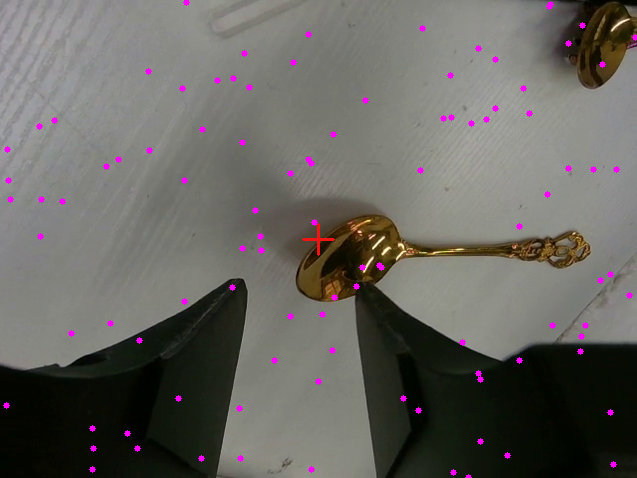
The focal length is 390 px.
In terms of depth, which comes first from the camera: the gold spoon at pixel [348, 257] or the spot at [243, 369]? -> The gold spoon at pixel [348, 257]
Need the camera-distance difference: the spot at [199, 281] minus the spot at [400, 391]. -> Approximately 101 mm
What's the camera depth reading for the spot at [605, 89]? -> Approximately 202 mm
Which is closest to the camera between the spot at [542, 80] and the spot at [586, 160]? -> The spot at [542, 80]
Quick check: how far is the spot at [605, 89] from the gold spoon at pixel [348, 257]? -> Approximately 165 mm
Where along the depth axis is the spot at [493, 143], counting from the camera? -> Approximately 194 mm
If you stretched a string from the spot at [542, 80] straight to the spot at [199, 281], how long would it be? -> Approximately 190 mm
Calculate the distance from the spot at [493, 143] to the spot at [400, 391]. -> Approximately 161 mm
